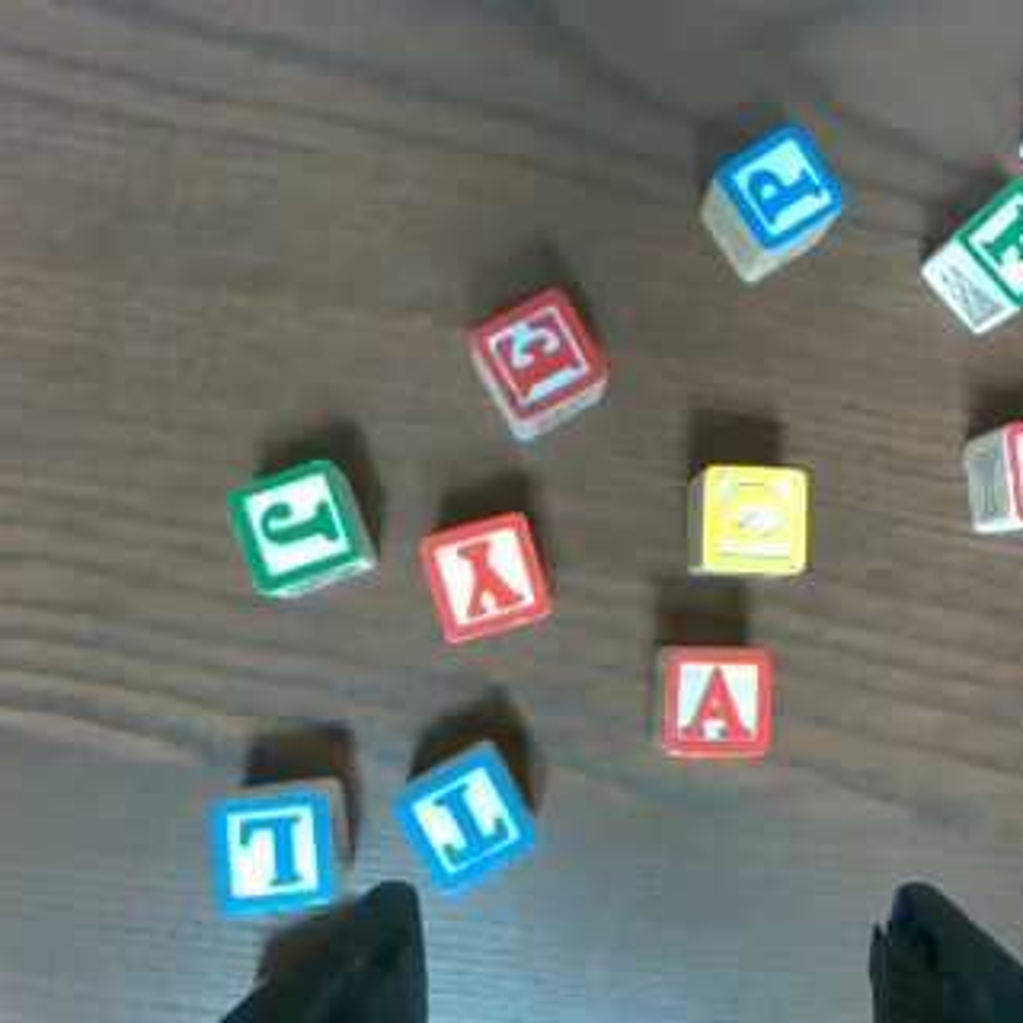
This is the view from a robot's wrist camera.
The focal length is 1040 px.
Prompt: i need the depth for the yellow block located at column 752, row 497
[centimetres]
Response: approx. 30.1 centimetres

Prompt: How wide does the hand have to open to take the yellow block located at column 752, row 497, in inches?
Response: approx. 1.2 inches

